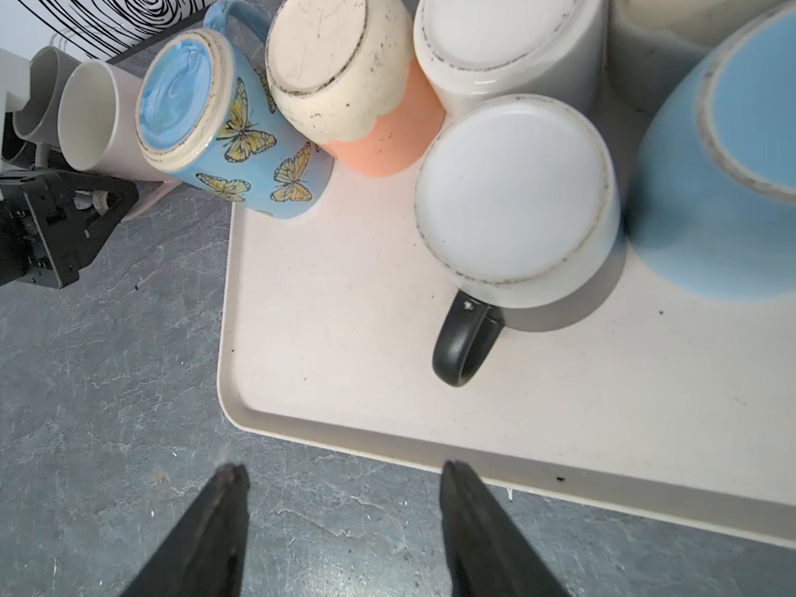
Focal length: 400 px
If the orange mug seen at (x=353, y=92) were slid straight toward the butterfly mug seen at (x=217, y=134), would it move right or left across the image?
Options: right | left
left
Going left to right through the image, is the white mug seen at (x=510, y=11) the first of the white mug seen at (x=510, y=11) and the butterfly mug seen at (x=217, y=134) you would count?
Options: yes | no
no
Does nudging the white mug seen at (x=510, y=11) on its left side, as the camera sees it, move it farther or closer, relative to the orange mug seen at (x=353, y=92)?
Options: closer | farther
farther
